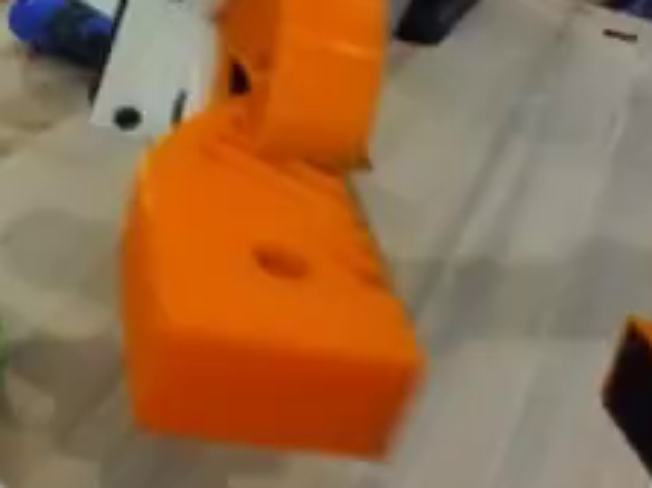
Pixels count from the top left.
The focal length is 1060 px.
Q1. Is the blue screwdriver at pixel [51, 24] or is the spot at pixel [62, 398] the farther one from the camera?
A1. the blue screwdriver at pixel [51, 24]

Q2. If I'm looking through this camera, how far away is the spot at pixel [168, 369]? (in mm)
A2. 141 mm

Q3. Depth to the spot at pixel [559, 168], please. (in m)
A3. 0.678 m

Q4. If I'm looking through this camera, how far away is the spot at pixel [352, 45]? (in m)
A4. 0.189 m

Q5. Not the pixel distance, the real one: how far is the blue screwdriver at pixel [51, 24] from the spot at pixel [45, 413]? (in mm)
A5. 322 mm

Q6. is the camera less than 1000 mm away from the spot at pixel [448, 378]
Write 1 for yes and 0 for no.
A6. 1

